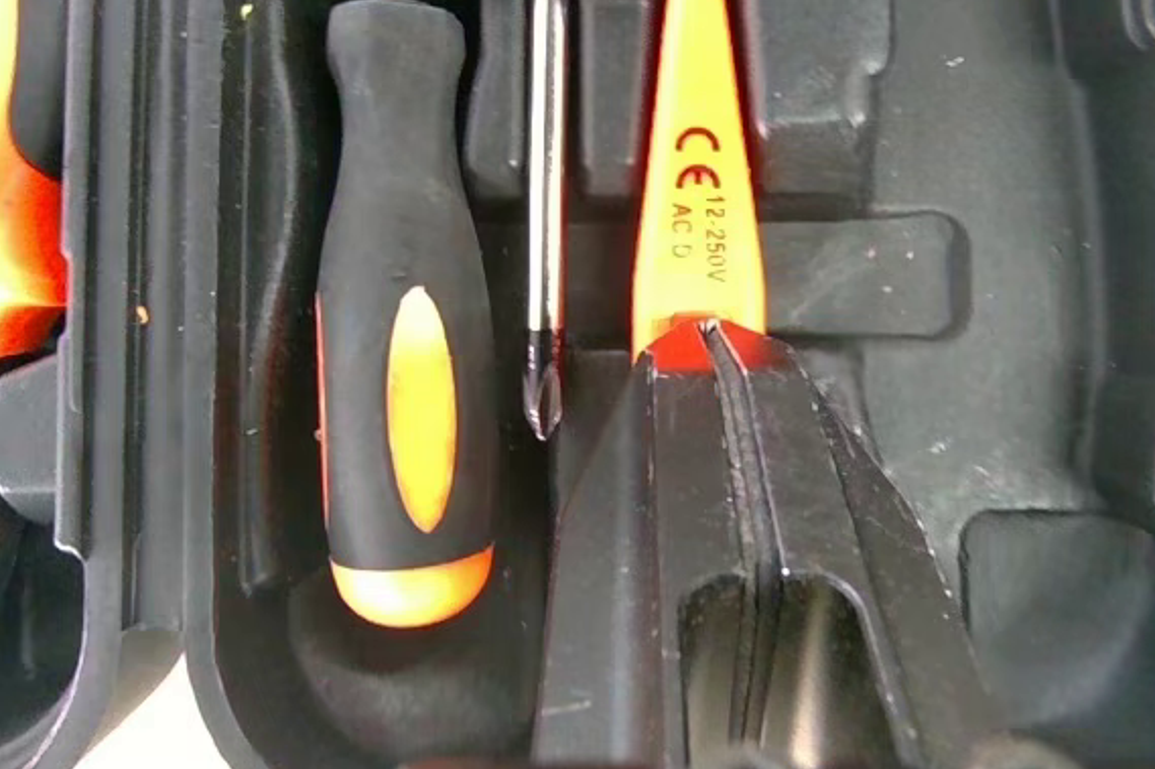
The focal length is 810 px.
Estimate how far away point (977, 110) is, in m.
0.12
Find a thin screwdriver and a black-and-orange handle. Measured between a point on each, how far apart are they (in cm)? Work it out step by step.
Thin screwdriver: pixel (697, 270), depth ~ 10.2 cm
Black-and-orange handle: pixel (404, 317), depth ~ 10.0 cm
Difference across the image ~ 3.7 cm
Depth difference = 10.2 - 10.0 = 0.2 cm
Straight-line distance = sqrt(difference across the image**2 + depth difference**2) = sqrt(3.7**2 + 0.2**2) = 3.7 cm
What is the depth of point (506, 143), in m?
0.11
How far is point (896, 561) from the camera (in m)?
0.06
